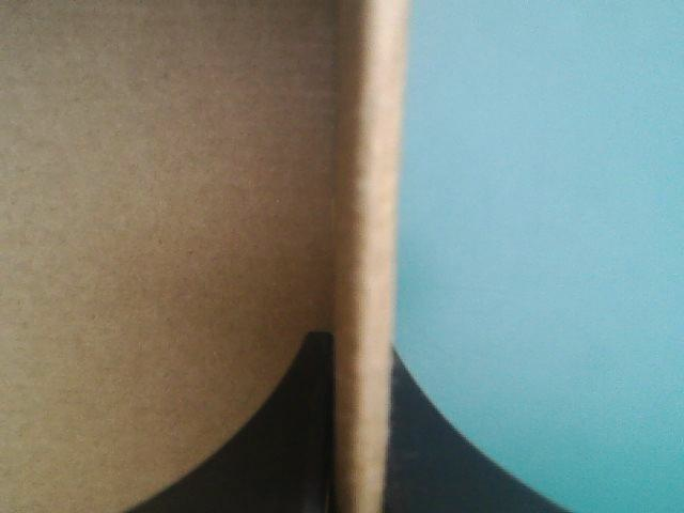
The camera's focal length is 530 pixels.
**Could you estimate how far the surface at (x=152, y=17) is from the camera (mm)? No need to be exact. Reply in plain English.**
139 mm.

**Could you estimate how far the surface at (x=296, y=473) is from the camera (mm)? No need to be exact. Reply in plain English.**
67 mm.

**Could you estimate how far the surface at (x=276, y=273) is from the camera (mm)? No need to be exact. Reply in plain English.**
150 mm.

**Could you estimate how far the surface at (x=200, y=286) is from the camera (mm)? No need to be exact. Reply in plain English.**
148 mm.

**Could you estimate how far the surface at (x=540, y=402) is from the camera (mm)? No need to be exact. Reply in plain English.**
216 mm.

